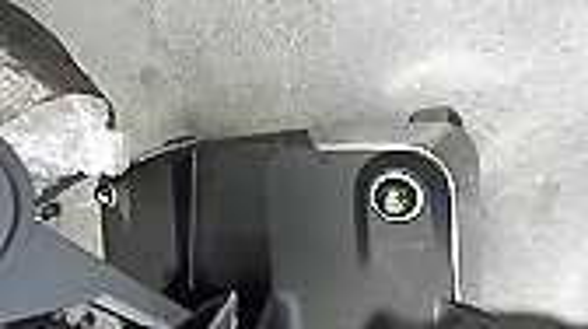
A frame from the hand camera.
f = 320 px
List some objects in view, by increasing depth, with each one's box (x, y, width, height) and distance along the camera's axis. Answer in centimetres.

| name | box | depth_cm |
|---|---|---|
| clear plastic bag | [0, 94, 130, 98] | 37.6 |
| dark gray camera device | [102, 108, 378, 221] | 37.9 |

